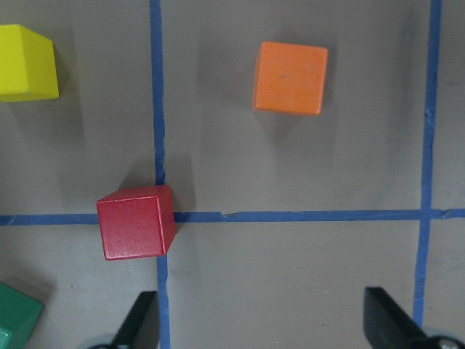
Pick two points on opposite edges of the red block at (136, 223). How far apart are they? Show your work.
True size ≈ 5.9 cm
Edges: (133, 188), (140, 257)
Size in the image = √((140 − 133)² + (257 − 188)²) = 69 px
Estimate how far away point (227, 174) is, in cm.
30.8
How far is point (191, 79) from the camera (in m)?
0.30
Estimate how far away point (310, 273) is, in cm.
32.1
